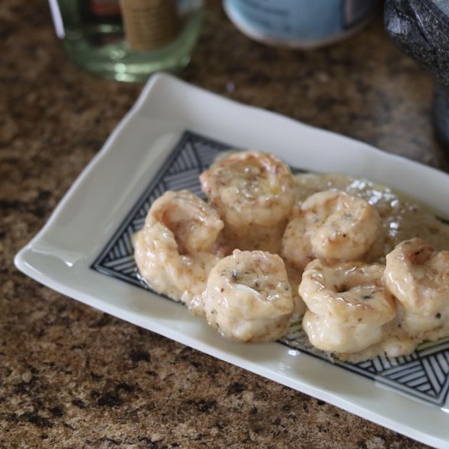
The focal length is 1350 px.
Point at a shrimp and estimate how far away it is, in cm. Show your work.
Position in the image: (178, 245)
Edge pixels: (171, 298), (186, 190)
Size in pixels = sqrt((186 - 171)^2 + (298 - 190)^2) = 109 px
Physical size: about 4.4 cm
Depth = focal length * physical size / size in pixels = 1350 * 4.4 / 109 = 54.5 cm
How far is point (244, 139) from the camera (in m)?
0.603
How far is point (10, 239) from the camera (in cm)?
58.5
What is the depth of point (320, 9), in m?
0.635
